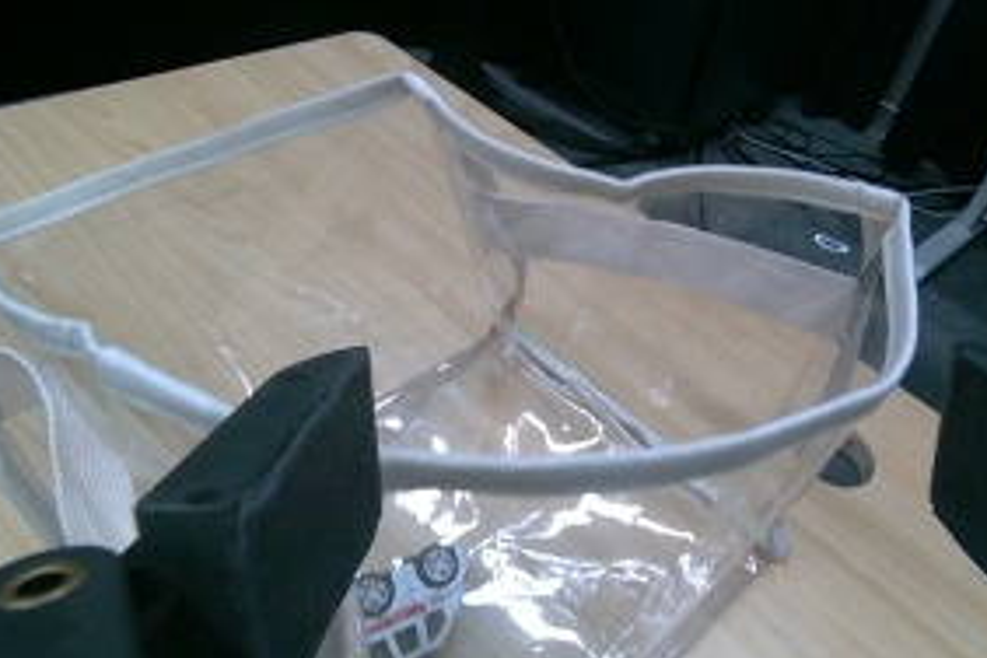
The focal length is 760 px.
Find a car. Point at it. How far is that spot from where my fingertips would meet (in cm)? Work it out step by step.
Where the fingertips would meet: pixel (650, 376), depth ≈ 11.2 cm
Car: pixel (407, 596), depth ≈ 28.7 cm
Forward = object depth − fingertip depth = 28.7 − 11.2 = 17.5 cm
Right of the fingertips ≈ -7.8 cm
Down from the fingertips ≈ 9.4 cm
Total distance = √(forward² + right² + down²) = √(17.5² + (-7.8)² + 9.4²) = 21.3 cm
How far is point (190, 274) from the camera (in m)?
0.43
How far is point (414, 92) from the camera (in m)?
0.26
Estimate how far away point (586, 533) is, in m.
0.37
